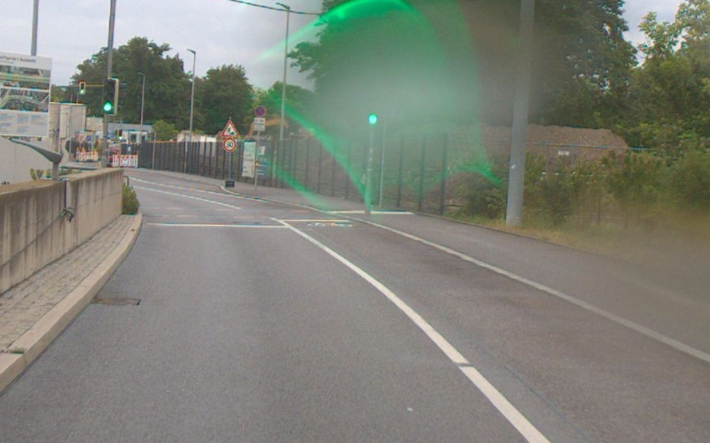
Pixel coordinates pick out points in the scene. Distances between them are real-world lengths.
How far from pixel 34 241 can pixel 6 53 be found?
3604cm

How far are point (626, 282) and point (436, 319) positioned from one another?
462 cm

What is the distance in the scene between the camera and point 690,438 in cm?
739

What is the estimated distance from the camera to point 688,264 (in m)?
19.4

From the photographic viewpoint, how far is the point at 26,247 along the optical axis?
521 inches

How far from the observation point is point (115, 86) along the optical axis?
33234 mm

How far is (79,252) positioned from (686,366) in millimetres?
9541

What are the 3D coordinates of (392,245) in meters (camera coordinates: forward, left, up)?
(22.60, -0.66, -0.39)

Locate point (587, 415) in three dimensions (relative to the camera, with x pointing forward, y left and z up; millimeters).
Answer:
(8060, -1426, -1136)

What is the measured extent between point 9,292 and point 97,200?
351 inches

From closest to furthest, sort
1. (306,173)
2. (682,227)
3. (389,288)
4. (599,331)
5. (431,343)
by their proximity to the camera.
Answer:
(431,343), (599,331), (389,288), (682,227), (306,173)

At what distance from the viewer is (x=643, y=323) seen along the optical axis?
1206cm

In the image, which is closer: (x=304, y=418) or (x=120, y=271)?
(x=304, y=418)

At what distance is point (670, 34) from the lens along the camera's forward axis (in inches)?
1397

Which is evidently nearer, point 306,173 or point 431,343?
point 431,343

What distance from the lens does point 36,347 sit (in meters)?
9.30

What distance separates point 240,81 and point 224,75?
789mm

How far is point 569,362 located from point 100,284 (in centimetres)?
586

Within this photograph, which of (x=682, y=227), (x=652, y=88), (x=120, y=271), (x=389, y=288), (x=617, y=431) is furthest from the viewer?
(x=652, y=88)

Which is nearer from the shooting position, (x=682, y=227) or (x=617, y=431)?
(x=617, y=431)

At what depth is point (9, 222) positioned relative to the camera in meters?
12.1

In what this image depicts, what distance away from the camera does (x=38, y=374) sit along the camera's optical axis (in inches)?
346

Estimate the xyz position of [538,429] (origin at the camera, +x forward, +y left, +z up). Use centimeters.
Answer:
(749, -105, -113)
